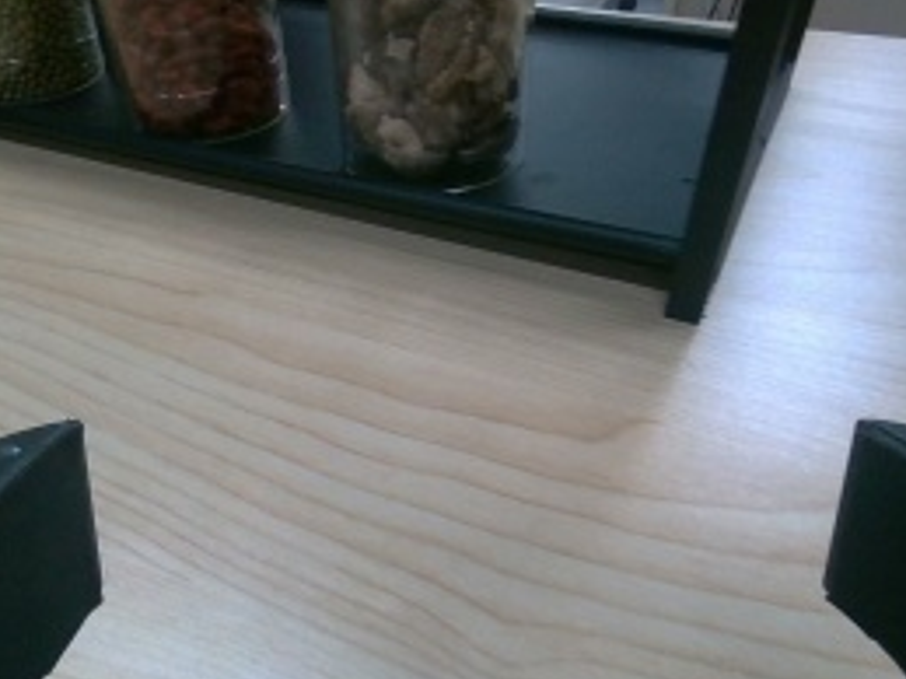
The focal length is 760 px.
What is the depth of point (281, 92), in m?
0.301
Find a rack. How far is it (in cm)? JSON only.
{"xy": [617, 201], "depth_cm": 24.0}
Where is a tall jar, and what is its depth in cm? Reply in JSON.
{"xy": [428, 29], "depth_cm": 22.6}
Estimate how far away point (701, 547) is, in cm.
15.6
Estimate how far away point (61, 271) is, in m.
0.244
